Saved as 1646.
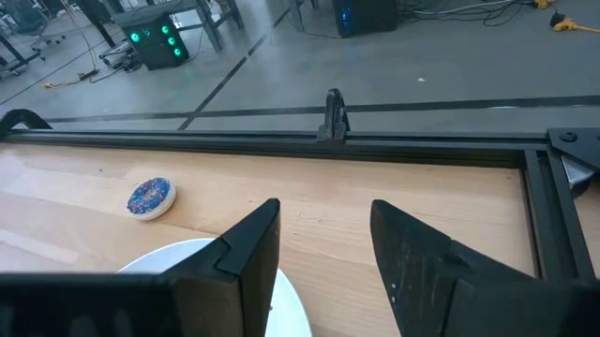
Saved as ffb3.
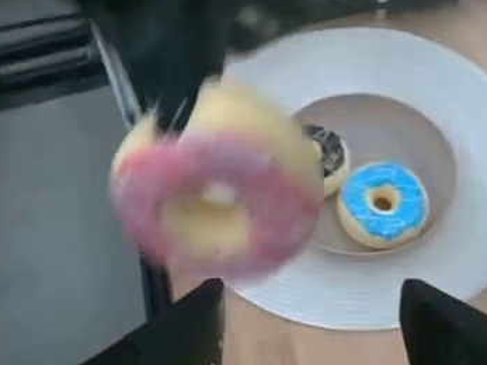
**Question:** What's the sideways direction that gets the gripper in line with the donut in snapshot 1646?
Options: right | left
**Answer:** left

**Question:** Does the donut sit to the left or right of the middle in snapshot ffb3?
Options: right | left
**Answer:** right

